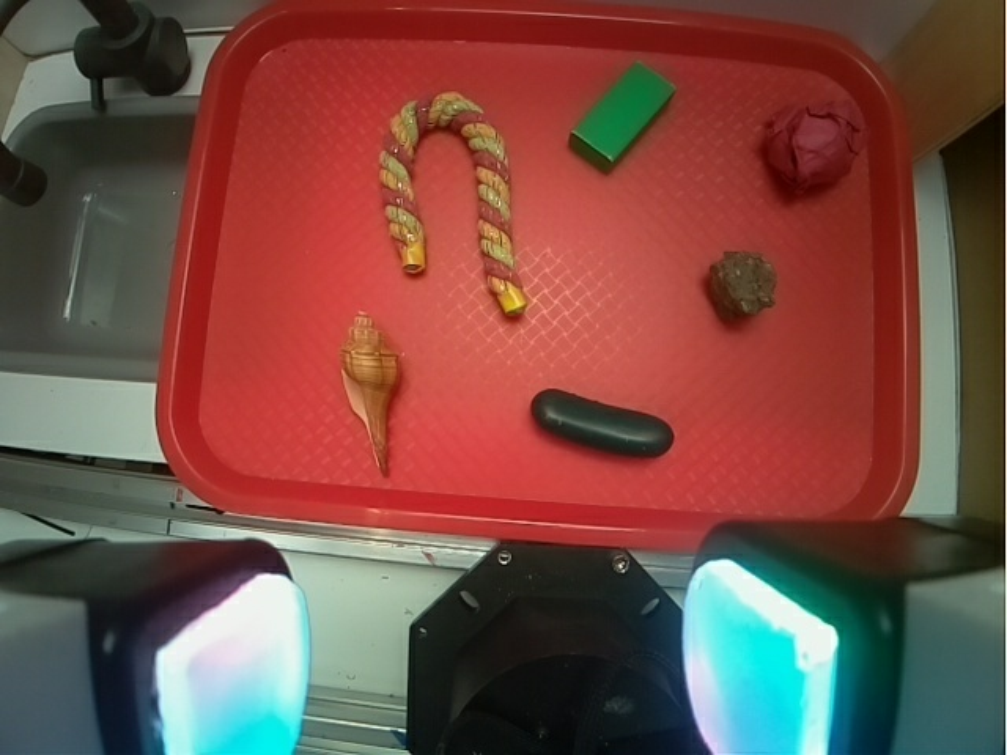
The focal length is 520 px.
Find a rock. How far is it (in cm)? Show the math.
Location: (740, 285)
Edge pixels: (741, 252), (741, 320)
Size in pixels = 320 - 252 = 68 px
Actual size ≈ 3.5 cm
Distance from the camera = focal length × actual size / size in pixels = 520 × 3.5 / 68 = 26.8 cm
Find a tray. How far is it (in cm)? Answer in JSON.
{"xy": [238, 456], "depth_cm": 27.9}
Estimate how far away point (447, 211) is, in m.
0.287
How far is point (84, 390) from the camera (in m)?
0.299
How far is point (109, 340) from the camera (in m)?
0.305
